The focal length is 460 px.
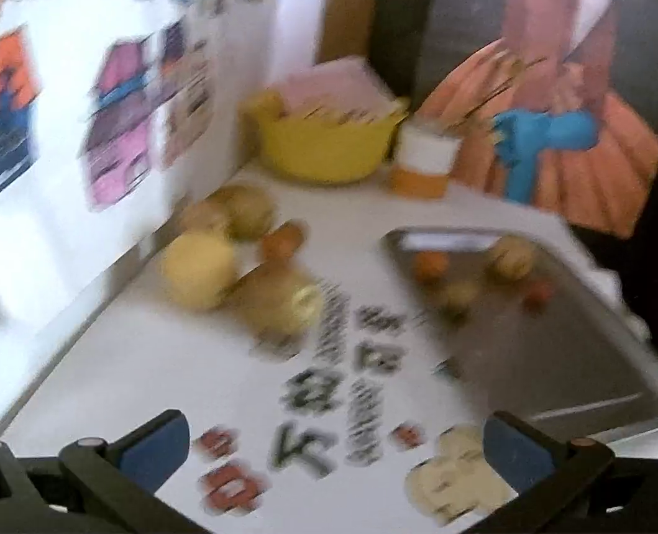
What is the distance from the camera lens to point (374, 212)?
0.55 meters

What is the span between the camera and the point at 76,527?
5.5 cm

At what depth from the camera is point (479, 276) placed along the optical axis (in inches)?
17.46

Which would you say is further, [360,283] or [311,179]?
[311,179]

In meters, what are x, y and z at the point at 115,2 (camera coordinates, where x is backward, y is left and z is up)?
(-0.222, 0.127, 0.161)

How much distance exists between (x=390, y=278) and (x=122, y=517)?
1.199ft

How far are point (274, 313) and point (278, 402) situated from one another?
5.7 cm

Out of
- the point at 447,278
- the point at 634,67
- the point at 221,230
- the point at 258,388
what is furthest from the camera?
the point at 634,67

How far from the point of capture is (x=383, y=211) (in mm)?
554

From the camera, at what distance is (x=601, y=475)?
0.07 meters

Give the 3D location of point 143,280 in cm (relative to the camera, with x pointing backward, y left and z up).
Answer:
(-34.8, 14.8, -0.9)

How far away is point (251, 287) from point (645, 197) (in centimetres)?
100.4

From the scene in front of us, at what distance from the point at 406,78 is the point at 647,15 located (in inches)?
22.38

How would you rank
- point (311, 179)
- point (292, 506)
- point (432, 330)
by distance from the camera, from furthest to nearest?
point (311, 179), point (432, 330), point (292, 506)

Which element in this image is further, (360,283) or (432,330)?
(360,283)

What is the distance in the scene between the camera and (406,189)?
0.60m

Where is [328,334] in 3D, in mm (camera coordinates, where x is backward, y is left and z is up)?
(-327, 0, -48)

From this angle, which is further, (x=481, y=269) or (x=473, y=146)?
(x=473, y=146)

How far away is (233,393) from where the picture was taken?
0.26 metres

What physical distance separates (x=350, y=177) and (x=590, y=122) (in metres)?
0.62

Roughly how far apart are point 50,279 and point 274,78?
55.8 centimetres

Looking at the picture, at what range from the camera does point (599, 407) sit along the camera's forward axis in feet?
0.94

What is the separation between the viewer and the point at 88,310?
11.58 inches
